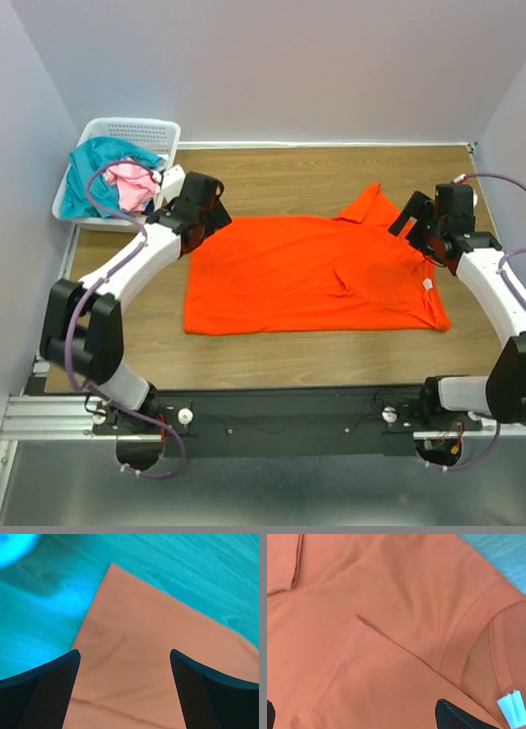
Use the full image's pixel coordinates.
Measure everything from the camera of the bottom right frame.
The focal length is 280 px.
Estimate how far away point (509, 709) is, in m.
0.225
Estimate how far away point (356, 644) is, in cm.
27.9
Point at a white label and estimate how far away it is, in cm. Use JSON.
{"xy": [512, 709], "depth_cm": 22.3}
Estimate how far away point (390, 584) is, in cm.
25.9
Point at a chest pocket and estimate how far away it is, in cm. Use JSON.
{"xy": [370, 704], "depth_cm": 28.3}
